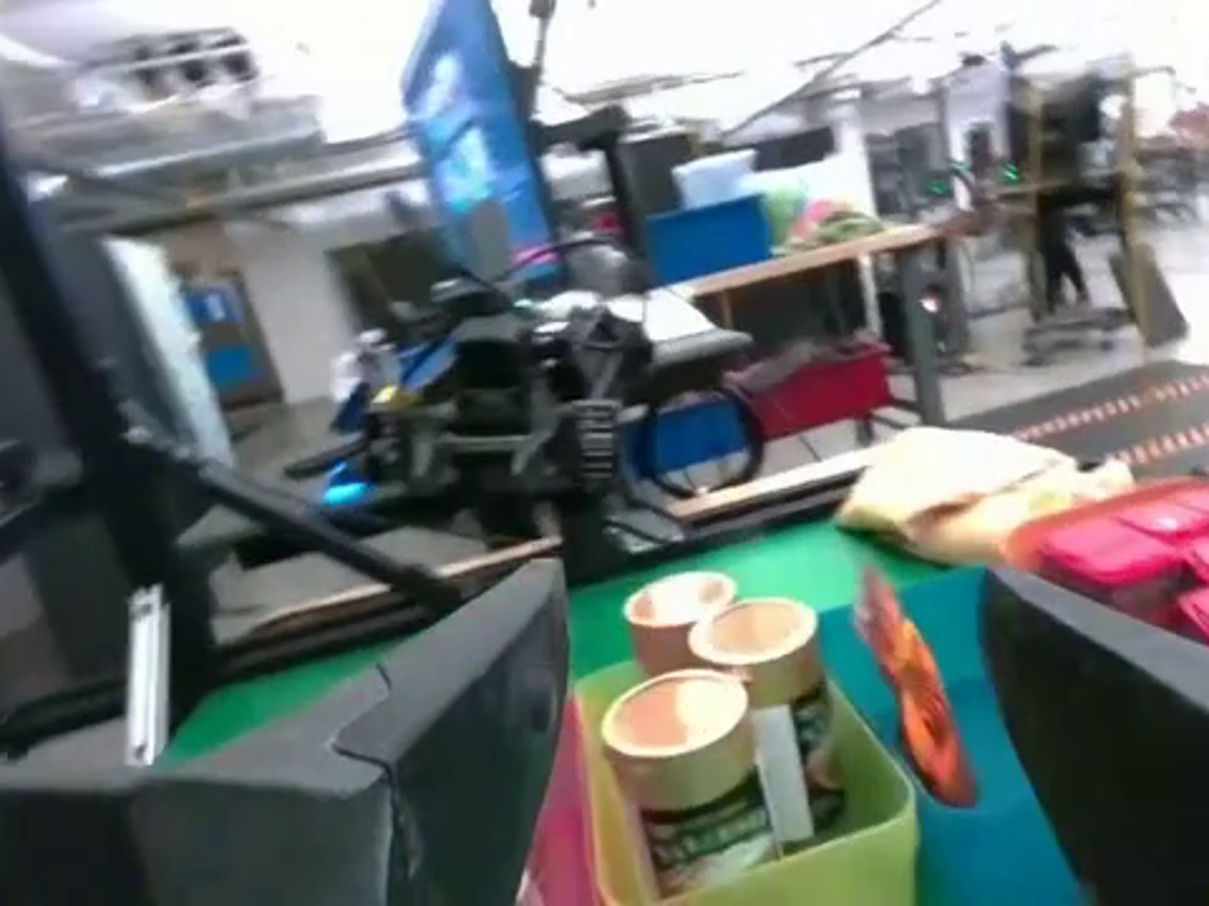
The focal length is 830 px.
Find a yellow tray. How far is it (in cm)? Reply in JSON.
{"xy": [852, 869], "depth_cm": 30.1}
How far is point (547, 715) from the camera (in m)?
0.096
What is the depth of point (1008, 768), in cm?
41.6
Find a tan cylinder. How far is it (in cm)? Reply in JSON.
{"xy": [678, 733], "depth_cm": 31.2}
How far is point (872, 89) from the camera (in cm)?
434.4
